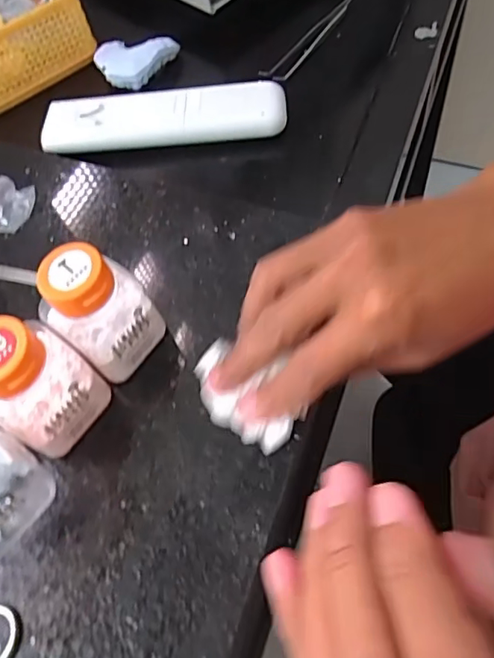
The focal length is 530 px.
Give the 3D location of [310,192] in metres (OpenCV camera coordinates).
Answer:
(0.042, -0.095, 0.346)

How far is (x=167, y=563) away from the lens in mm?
245

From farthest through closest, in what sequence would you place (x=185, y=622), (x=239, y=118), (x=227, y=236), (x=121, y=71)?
(x=121, y=71)
(x=239, y=118)
(x=227, y=236)
(x=185, y=622)

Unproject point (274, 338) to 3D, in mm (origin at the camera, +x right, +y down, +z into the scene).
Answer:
(12, 1, 243)

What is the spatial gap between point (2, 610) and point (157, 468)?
80 millimetres

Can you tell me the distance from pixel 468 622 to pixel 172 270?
8.48 inches

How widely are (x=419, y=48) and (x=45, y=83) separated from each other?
0.31 meters

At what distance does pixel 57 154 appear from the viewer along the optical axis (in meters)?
0.37

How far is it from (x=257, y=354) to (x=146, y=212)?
0.434 ft

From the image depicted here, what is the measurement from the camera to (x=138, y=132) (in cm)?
36.5

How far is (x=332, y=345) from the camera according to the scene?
0.731ft

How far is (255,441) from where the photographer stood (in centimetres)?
25.6

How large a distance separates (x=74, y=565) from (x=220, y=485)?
69mm

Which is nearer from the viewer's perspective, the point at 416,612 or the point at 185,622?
the point at 416,612

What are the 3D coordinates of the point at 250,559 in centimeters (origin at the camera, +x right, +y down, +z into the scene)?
(0.1, 9.0, 24.2)

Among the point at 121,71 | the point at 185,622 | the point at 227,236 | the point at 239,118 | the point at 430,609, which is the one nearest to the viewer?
the point at 430,609

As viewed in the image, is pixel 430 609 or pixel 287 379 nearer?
pixel 430 609

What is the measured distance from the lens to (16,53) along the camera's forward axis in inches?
15.21

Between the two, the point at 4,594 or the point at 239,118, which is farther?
the point at 239,118

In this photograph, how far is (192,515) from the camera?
0.824 ft

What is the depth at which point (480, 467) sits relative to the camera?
0.48 m

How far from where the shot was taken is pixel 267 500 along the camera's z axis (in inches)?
9.84

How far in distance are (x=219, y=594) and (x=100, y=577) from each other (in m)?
0.05
